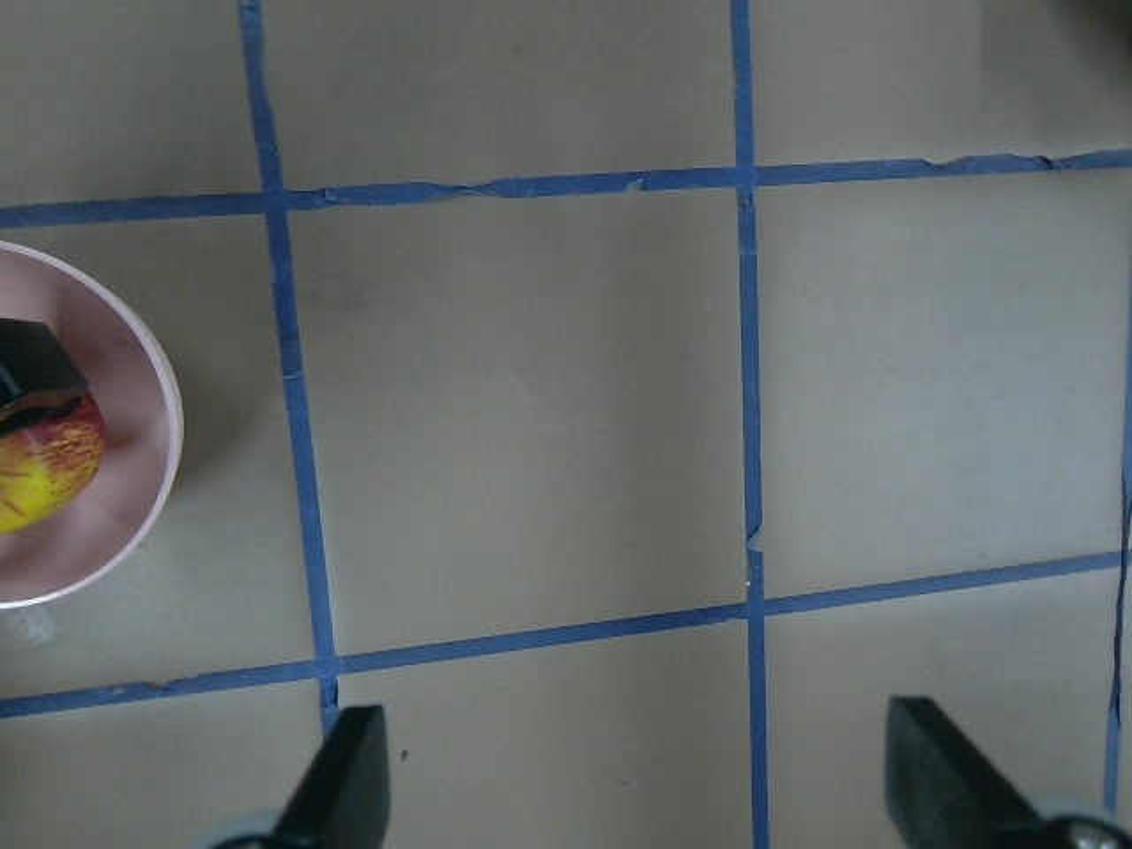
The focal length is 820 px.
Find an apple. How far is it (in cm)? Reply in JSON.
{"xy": [48, 458], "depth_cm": 32.8}
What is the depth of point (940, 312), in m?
0.457
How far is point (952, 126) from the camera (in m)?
0.441
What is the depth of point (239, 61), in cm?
38.0
